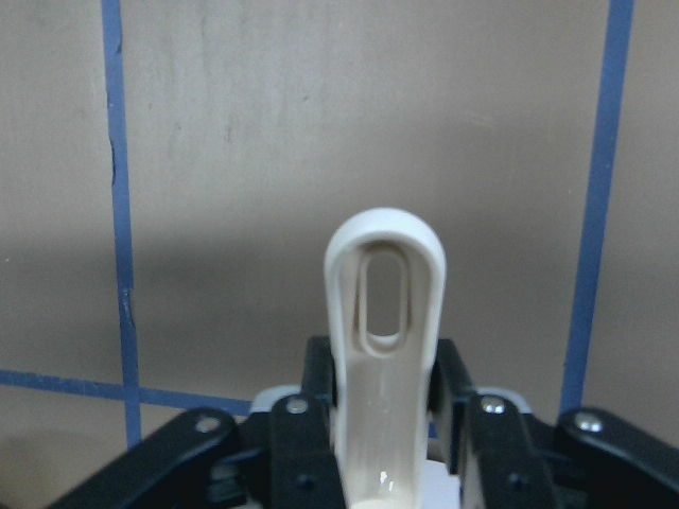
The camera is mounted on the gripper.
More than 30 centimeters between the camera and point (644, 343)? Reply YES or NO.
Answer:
NO
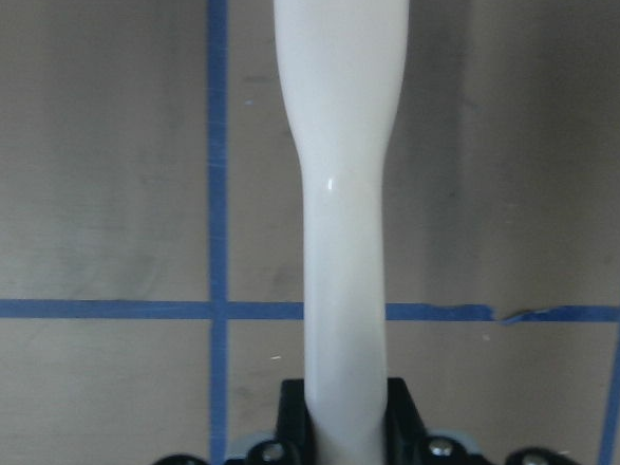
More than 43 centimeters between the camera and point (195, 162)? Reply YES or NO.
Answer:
NO
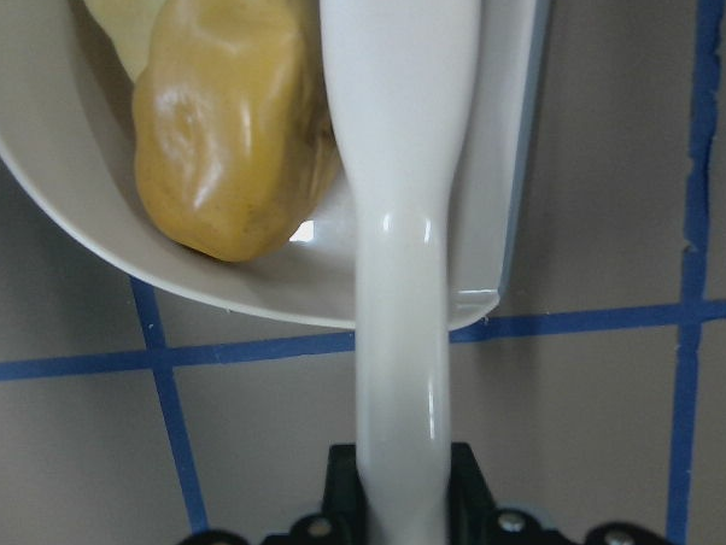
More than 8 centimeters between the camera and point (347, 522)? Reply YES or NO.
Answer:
YES
